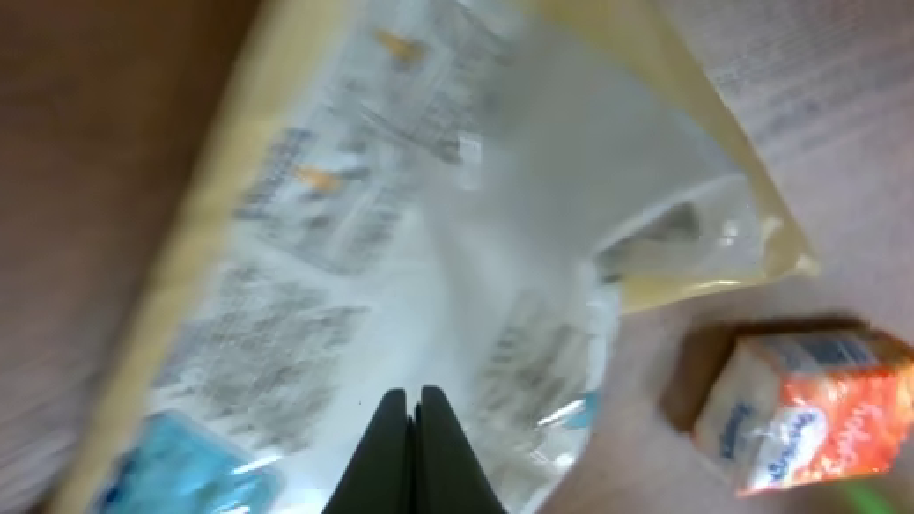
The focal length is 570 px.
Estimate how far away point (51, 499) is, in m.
0.16
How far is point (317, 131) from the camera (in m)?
0.12
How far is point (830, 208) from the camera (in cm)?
19.3
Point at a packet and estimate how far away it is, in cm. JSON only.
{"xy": [814, 409], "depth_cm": 19.0}
